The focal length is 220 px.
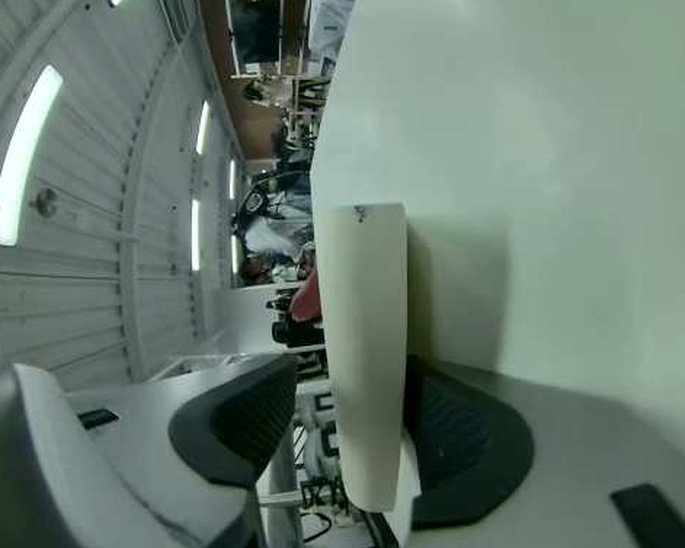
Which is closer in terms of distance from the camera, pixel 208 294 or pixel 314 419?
pixel 314 419

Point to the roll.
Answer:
(367,356)

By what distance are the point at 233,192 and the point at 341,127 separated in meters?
6.013

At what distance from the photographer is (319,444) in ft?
2.896

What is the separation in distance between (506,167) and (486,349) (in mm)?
64

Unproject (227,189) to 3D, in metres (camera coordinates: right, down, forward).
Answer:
(-3.002, -2.114, 5.065)

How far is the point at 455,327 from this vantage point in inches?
3.08

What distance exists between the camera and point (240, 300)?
500.4 centimetres

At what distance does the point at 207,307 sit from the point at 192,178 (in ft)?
8.823

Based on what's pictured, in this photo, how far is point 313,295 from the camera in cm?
150.3

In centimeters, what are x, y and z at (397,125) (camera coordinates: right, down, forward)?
(2.8, -7.5, 9.4)

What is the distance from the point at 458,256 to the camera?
72 mm

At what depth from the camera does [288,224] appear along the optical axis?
5.330ft

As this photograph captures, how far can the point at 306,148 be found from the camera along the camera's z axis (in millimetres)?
2404

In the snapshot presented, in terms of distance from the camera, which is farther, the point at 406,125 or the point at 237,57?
the point at 237,57

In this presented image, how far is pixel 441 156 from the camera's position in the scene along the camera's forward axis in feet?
0.227

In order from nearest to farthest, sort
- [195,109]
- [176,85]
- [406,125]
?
[406,125] < [176,85] < [195,109]

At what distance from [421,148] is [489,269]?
5.8 cm
